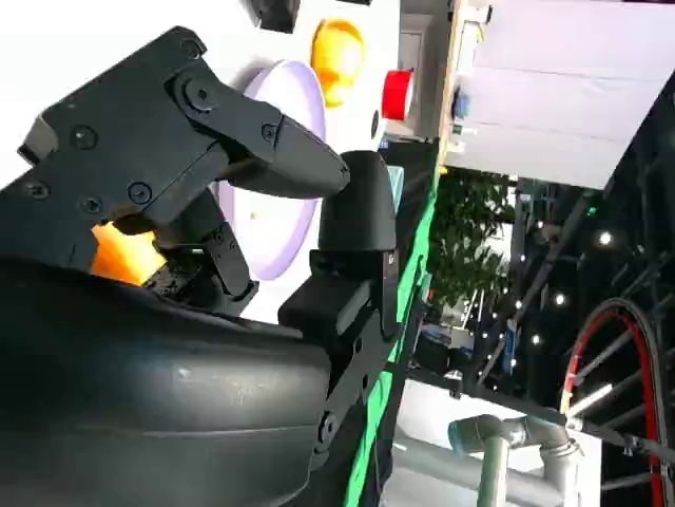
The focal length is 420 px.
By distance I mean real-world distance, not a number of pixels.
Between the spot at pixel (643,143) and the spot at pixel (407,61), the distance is 309 centimeters.
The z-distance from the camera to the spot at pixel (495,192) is 422 centimeters.
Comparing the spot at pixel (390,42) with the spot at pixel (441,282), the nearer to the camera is the spot at pixel (390,42).
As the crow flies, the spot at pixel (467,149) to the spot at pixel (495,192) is 190 centimeters.
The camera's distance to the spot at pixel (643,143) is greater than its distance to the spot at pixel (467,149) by 138 centimeters.
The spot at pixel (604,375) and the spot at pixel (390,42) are 529 centimeters apart.
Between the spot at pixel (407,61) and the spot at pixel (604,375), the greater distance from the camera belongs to the spot at pixel (604,375).
